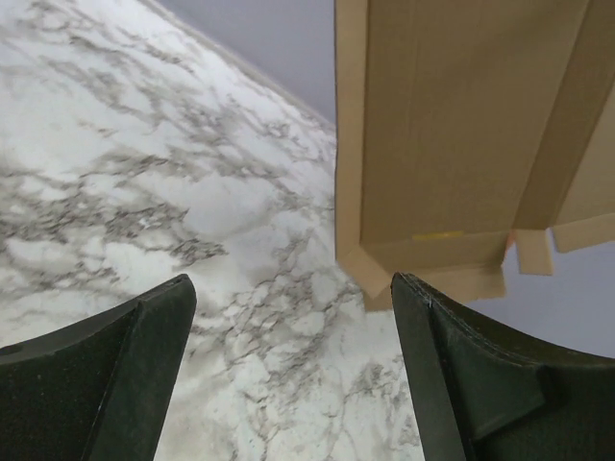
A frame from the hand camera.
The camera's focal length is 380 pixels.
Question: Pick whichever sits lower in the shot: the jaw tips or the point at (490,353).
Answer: The point at (490,353).

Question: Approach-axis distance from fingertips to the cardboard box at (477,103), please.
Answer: 13.4 centimetres.

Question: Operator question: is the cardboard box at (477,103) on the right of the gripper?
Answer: Yes.

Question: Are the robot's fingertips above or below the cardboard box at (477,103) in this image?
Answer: Below.

